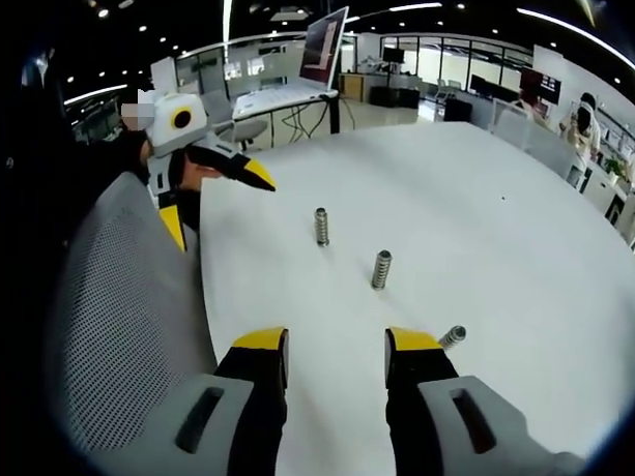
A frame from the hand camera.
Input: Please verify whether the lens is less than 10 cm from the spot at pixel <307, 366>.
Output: Nope.
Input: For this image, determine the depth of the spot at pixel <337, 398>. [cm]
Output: 16.4 cm.
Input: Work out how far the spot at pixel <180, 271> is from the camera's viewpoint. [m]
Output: 0.271 m.
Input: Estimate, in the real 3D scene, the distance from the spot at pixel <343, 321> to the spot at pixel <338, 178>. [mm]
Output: 301 mm.
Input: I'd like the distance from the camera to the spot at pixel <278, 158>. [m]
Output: 0.534 m.
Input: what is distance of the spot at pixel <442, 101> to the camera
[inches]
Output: 156.3 in.
